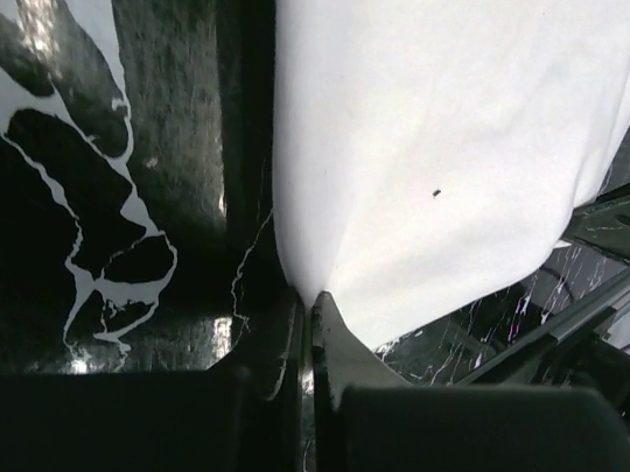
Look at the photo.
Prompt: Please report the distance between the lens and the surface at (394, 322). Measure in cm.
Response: about 19.6 centimetres

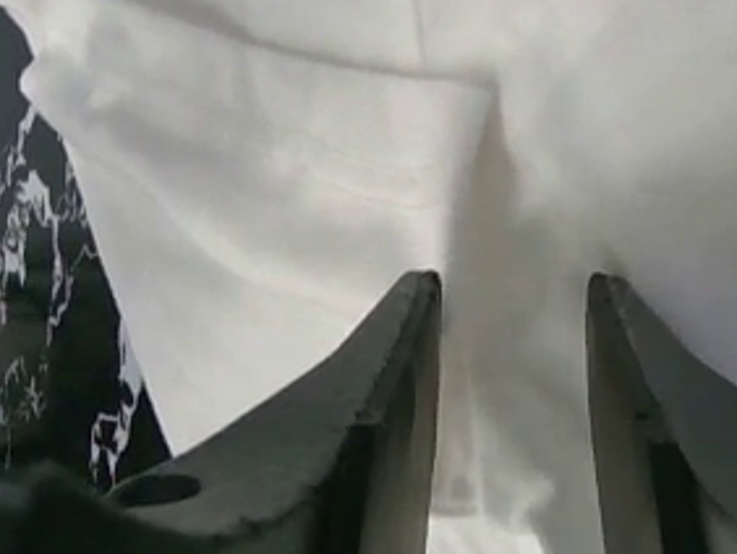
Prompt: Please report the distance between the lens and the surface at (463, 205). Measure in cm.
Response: about 17.1 centimetres

